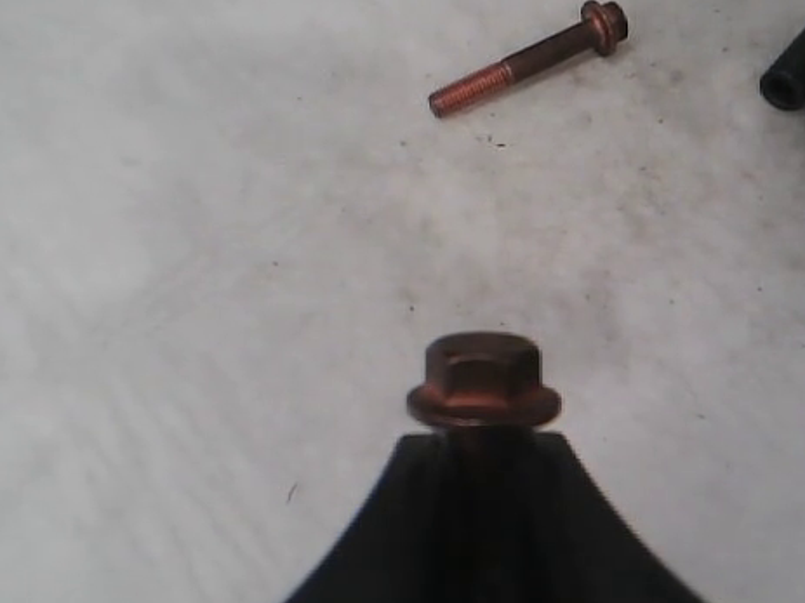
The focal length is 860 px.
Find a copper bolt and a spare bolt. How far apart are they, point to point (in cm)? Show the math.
Copper bolt: at (485, 383), depth ≈ 10.6 cm
Spare bolt: at (529, 58), depth ≈ 28.6 cm
Offset in the image plane ≈ 8.3 cm
Depth offset = 28.6 − 10.6 = 18.0 cm
Straight-line distance = √(offset in the image plane² + depth offset²) = √(8.3² + 18.0²) = 19.8 cm
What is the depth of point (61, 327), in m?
0.254
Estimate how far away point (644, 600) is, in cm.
7.5
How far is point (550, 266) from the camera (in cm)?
27.6
